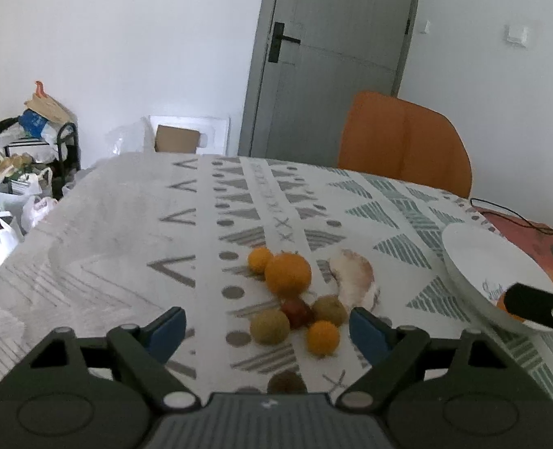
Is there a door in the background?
Yes, a grey one.

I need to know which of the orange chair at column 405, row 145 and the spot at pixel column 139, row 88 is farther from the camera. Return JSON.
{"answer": "spot at pixel column 139, row 88"}

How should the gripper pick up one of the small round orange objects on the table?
Close the fingers gently around its sides so it doesn't roll away or get squashed.

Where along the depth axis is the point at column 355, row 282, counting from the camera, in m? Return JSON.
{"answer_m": 0.26}

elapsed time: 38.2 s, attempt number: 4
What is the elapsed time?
38.2 s

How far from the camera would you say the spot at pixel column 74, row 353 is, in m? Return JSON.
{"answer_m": 0.07}

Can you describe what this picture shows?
Several small round fruit-like objects and a pale lumpy item sit on a table with a leaf-patterned cover, with a black gripper in front and a chair and a grey door behind.

